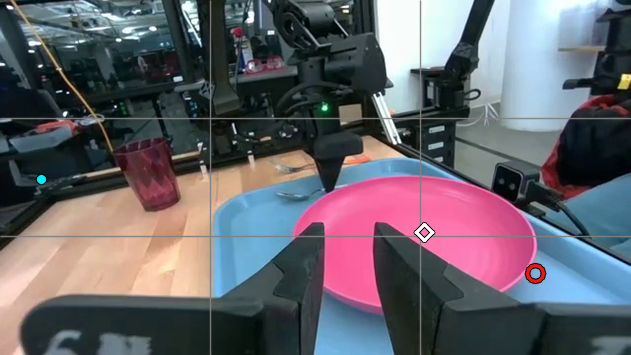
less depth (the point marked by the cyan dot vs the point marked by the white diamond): the point marked by the white diamond
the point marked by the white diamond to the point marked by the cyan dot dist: 328.9 cm
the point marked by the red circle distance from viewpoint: 31.9 cm
